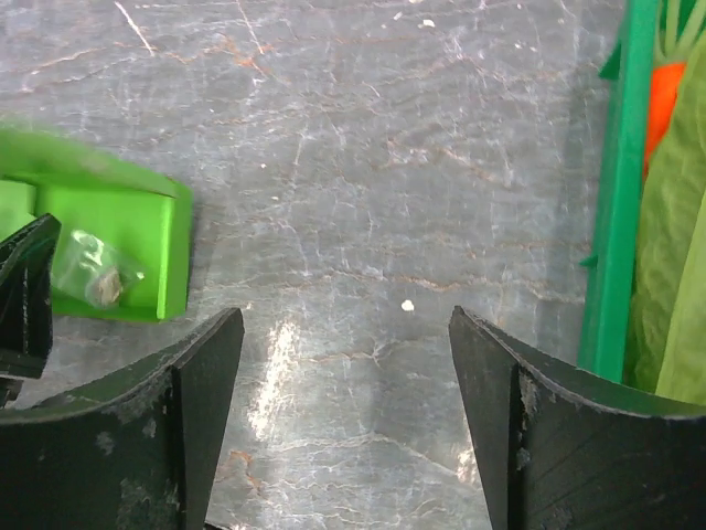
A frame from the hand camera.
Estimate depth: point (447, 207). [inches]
10.6
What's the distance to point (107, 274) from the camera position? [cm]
27.9
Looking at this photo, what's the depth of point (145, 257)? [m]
0.286
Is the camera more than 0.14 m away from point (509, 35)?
yes
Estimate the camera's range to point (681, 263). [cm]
16.6
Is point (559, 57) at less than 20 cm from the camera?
no
